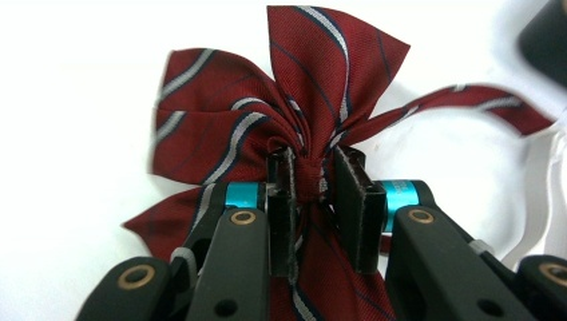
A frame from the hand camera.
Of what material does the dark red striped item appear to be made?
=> Woven fabric
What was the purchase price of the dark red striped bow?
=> The price of the bow cannot be determined from the photo.
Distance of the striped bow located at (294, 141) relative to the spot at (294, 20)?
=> 4.1 cm
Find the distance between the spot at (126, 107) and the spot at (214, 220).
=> 11.8 cm
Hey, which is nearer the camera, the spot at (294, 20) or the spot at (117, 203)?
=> The spot at (294, 20)
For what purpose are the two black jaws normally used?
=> Gripping and holding objects
